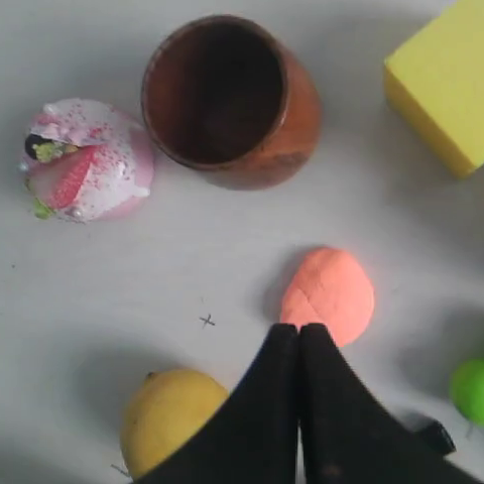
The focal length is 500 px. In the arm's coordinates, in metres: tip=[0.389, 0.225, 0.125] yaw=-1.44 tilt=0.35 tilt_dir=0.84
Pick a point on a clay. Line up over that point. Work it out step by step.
Clay: at (328, 294)
Spot straight below the gripper: (356, 260)
Gap right in the picture: about -0.014 m
Gap up in the picture: about -0.018 m
Picture right, in the arm's axes = (cos(yaw), sin(yaw)) = (cos(-1.44), sin(-1.44)) = (0.130, -0.991)
Picture up, in the arm's axes = (-sin(yaw), cos(yaw)) = (0.991, 0.130)
Move = gap right * picture right + gap up * picture up = -0.014 * (0.130, -0.991) + (-0.018) * (0.991, 0.130) = (-0.020, 0.012) m
Target = tip + move = (0.389, 0.225) + (-0.020, 0.012) = (0.369, 0.237) m
Distance to move = sqrt((-0.020)^2 + 0.012^2) = 0.023 m
Lined up before moving (within 0.02 m)? 0.023 >= 0.02, so no
